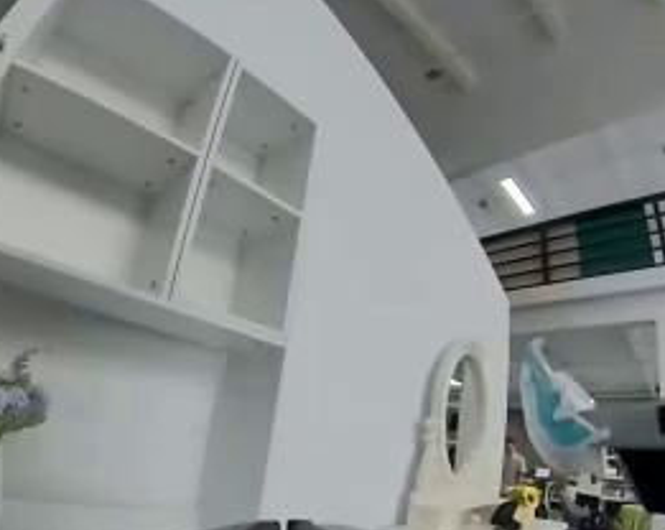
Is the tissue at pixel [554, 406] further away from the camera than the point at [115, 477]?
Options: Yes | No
No
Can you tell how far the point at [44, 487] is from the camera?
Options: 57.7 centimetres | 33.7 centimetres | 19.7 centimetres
57.7 centimetres
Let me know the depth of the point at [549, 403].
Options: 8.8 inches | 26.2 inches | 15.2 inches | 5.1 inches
8.8 inches
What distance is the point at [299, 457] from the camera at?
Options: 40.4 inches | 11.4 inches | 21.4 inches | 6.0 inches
40.4 inches
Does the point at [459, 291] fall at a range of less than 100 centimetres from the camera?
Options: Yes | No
No
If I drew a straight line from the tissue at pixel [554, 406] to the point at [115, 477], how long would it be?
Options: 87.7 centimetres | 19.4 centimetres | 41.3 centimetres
87.7 centimetres
